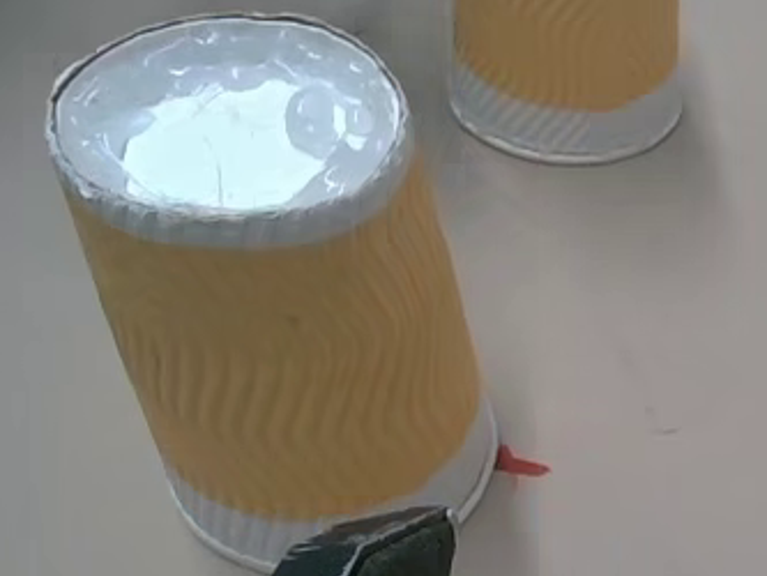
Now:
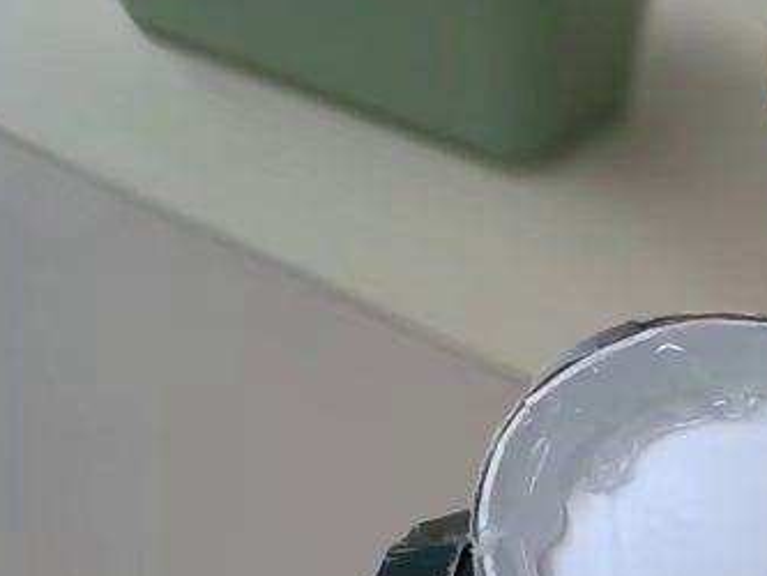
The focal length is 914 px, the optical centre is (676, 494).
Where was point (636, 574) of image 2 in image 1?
out of view
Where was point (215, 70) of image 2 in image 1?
out of view
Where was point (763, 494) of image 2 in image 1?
out of view
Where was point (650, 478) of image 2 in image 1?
out of view
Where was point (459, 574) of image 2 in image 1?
on the gripper
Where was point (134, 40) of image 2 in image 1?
out of view
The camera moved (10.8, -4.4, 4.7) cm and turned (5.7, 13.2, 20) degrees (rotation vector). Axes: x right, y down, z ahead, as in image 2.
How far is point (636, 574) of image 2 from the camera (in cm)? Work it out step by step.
Match in image 1: out of view, so can't triangulate
Depth ≈ 7.5 cm
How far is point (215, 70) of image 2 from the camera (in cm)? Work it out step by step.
Match in image 1: out of view, so can't triangulate
Depth ≈ 39.5 cm
